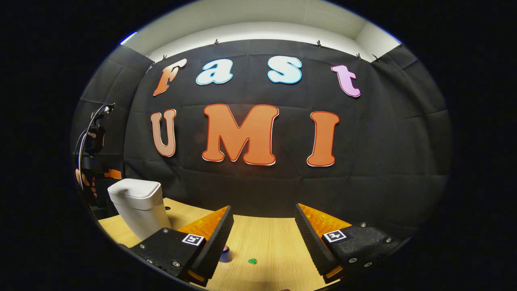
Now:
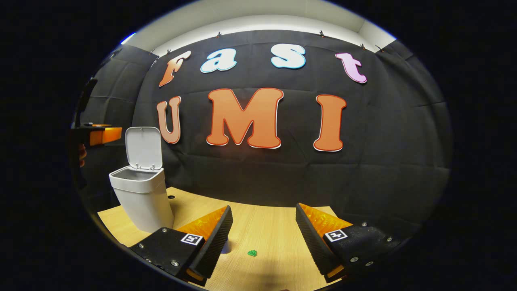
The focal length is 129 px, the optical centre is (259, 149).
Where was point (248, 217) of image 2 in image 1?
[245, 228]
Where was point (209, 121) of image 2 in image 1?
[204, 137]
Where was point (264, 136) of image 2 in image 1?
[259, 153]
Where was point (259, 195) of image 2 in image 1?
[255, 207]
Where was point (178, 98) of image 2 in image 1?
[173, 110]
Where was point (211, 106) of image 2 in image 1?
[206, 122]
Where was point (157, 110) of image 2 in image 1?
[151, 121]
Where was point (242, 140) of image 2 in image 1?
[238, 157]
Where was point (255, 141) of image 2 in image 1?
[251, 158]
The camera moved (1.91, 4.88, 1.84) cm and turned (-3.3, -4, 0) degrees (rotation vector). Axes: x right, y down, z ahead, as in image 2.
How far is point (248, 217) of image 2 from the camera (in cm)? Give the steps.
Match in image 1: (245, 228)
Lens distortion: too large to triangulate
Depth ≈ 54.0 cm
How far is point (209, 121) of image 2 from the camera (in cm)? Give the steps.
Match in image 1: (204, 137)
Lens distortion: too large to triangulate
Depth ≈ 59.5 cm
